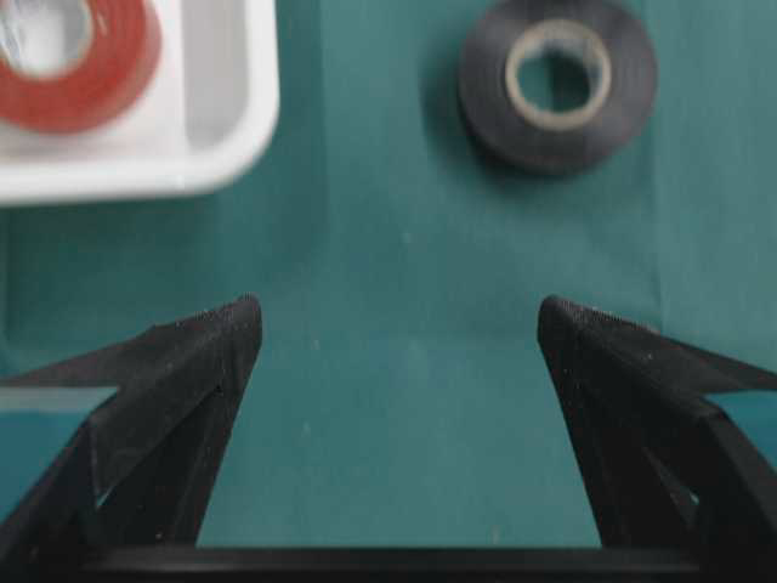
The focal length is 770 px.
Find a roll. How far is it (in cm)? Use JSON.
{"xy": [591, 33], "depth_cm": 27.3}
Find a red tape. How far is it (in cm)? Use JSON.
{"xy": [74, 102], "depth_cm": 27.0}
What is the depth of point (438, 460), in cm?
28.3
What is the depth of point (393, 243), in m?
0.29
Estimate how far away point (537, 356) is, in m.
0.28
